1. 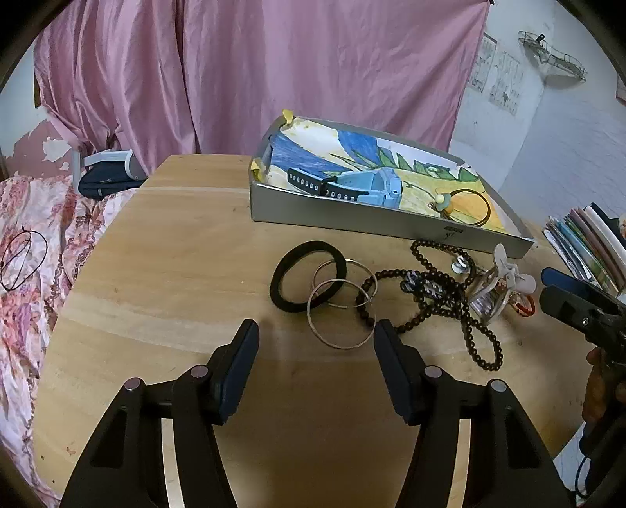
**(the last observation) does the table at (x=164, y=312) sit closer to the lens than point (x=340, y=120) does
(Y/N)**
Y.

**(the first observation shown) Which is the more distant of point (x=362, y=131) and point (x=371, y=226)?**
point (x=362, y=131)

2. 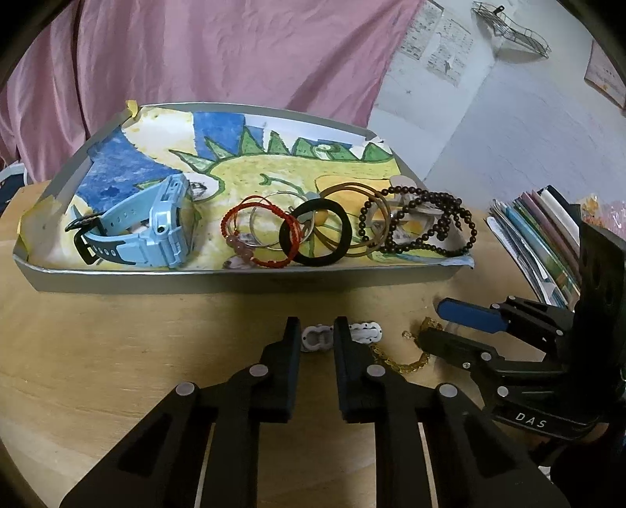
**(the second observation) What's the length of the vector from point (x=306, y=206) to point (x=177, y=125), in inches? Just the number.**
8.6

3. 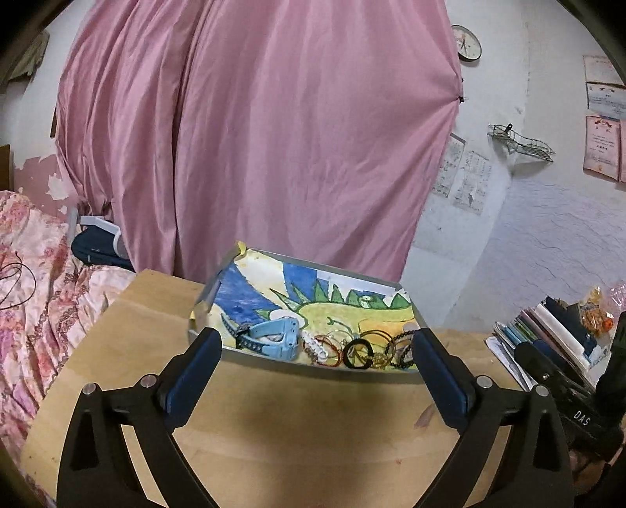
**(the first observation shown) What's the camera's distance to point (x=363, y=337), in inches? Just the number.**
5.6

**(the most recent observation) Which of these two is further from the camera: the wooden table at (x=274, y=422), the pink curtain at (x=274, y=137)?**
pink curtain

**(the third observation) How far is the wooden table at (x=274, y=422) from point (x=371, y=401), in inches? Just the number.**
4.8

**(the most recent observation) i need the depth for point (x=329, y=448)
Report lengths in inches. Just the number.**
7.4

